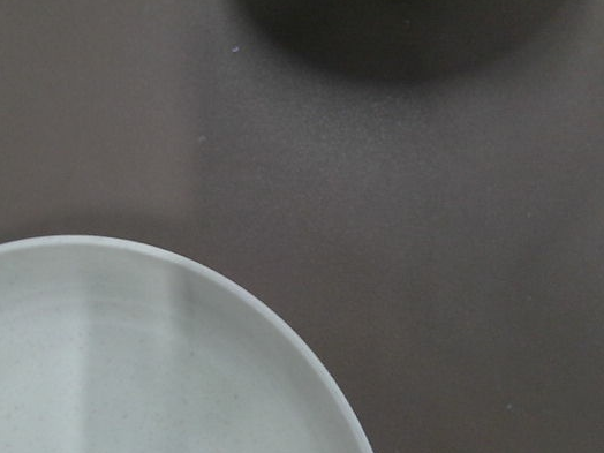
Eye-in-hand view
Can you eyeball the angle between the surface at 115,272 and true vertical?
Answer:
51°
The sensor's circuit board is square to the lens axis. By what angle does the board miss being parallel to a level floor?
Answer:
12°
